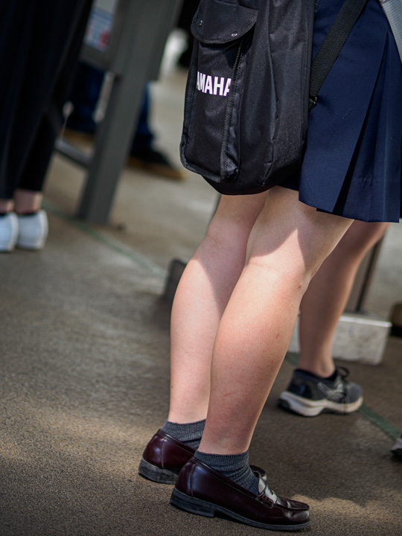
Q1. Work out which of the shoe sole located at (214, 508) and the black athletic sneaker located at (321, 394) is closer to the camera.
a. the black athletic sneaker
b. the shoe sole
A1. b

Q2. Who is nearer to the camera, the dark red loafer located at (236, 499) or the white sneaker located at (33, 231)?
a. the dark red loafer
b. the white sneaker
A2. a

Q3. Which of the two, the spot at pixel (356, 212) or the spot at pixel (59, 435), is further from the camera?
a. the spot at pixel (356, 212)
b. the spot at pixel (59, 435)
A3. b

